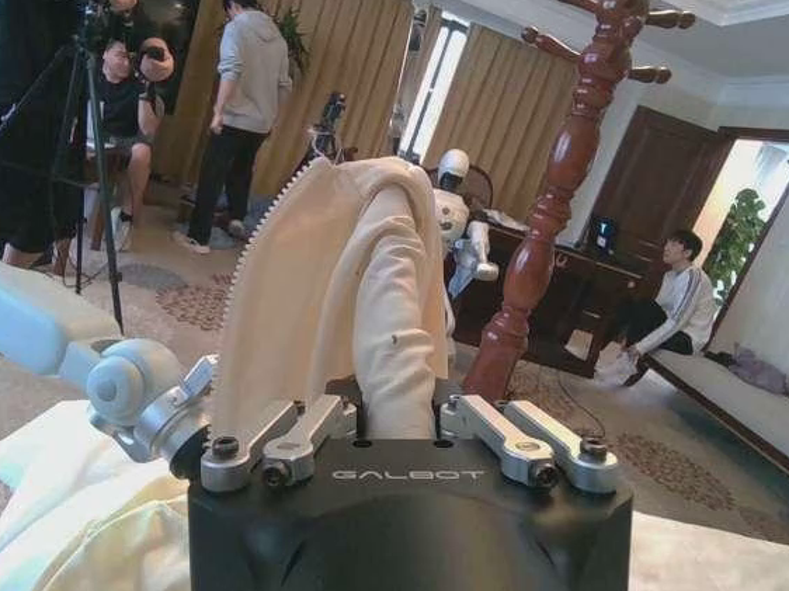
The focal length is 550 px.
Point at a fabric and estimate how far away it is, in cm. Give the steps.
Pixel: (685, 299)
Opposite edges: (660, 306), (710, 326)
Apparent size = √((710 - 660)² + (326 - 306)²) = 54 px
True size ≈ 33.4 cm
Depth = focal length · true size / apparent size = 550 · 33.4 / 54 = 340.2 cm
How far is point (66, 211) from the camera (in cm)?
192.4
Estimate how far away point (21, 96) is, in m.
1.583
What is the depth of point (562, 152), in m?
0.994
